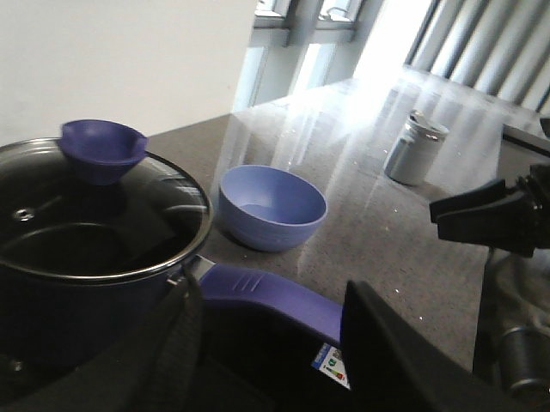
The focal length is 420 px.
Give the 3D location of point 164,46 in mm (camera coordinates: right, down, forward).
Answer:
(-178, -228, 683)

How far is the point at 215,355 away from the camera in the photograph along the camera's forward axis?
1.292ft

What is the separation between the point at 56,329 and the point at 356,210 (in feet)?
1.784

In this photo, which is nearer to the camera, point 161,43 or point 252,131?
point 161,43

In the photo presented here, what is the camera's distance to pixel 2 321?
0.839ft

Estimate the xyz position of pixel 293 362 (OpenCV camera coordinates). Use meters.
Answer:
(0.017, 0.168, 0.413)

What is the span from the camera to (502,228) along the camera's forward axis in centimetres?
35.0

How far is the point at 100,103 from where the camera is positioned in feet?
2.035

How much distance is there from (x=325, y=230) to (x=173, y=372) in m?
0.572

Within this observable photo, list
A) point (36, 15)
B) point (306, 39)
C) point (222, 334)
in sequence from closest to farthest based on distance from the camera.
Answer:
point (222, 334) → point (36, 15) → point (306, 39)

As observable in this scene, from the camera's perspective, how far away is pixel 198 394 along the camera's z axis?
0.356m

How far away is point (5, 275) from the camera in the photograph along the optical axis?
236mm

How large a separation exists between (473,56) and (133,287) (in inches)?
100.03

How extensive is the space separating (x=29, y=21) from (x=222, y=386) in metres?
0.437

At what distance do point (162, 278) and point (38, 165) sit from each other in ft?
0.459

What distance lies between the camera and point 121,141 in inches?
12.16

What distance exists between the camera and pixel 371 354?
89mm

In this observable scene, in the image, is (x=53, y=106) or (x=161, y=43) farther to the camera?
(x=161, y=43)

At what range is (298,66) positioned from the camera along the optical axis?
6.048 ft

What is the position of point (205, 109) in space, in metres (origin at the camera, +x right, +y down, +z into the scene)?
(-0.145, -0.165, 0.879)

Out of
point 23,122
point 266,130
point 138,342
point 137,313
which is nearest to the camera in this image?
point 138,342

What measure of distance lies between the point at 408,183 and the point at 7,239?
0.766 meters

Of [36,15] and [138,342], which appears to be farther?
[36,15]
